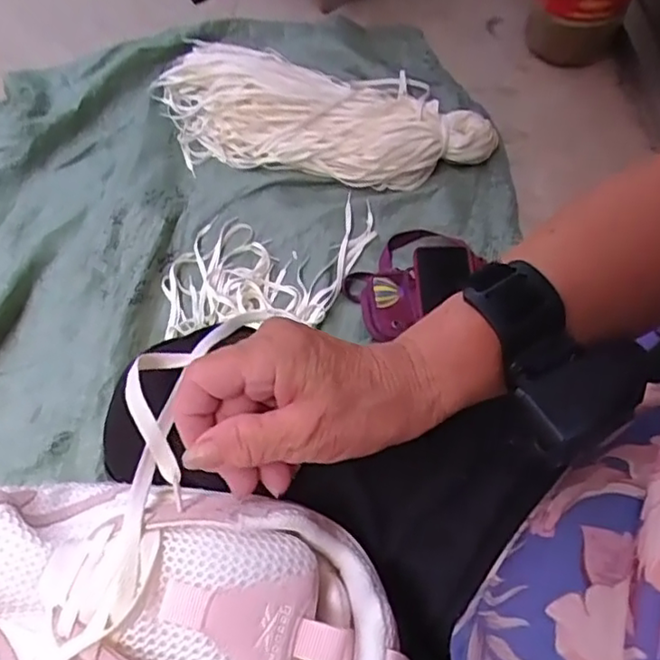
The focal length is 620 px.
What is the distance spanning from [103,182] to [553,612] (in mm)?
895

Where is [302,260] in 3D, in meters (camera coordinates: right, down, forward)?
(-0.041, -0.103, 0.923)

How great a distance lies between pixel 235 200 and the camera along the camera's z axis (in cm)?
96.9

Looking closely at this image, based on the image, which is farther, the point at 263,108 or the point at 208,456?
the point at 263,108

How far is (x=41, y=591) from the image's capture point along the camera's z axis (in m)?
0.262

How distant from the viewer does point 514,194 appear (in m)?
1.003

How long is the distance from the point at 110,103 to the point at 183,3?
1.047 feet

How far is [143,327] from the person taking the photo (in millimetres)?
845

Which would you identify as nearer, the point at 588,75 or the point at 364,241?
the point at 364,241

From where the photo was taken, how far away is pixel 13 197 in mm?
947

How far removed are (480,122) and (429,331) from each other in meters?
0.807

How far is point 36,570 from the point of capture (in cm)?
26.4

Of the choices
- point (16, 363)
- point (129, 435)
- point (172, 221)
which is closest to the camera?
point (129, 435)

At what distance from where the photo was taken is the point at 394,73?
110.8cm

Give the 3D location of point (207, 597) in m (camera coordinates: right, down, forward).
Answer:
(-0.051, 0.112, 0.260)

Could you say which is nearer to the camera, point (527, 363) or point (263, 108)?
point (527, 363)

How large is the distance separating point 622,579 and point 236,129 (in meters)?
0.898

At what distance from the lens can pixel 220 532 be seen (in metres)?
0.273

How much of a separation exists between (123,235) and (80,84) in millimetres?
325

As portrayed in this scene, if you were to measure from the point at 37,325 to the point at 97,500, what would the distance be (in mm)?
637

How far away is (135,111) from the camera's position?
103.2 centimetres

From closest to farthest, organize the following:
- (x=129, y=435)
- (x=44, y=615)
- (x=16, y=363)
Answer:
1. (x=44, y=615)
2. (x=129, y=435)
3. (x=16, y=363)

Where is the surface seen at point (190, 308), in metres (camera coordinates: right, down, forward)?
(-0.199, -0.030, 0.884)
